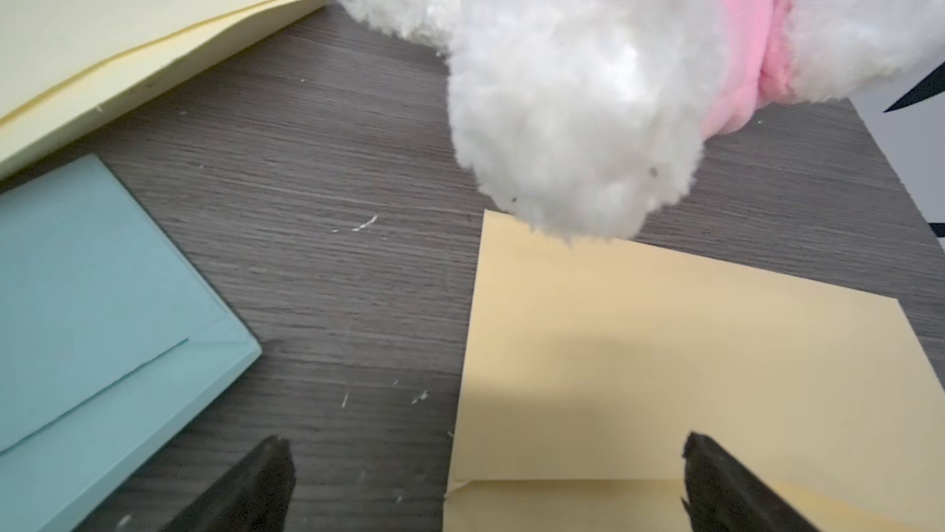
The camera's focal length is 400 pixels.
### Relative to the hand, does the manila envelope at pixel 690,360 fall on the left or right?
right

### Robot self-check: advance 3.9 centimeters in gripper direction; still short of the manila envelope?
yes

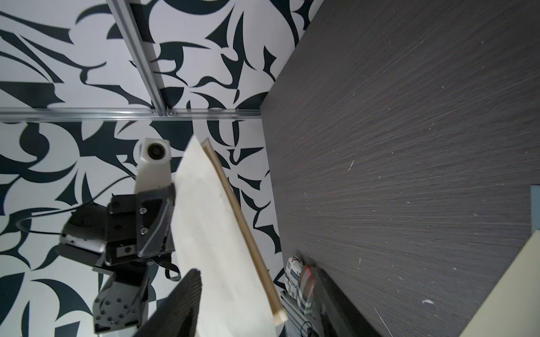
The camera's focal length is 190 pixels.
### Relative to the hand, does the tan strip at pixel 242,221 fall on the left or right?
left

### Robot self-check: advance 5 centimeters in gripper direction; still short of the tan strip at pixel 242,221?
no

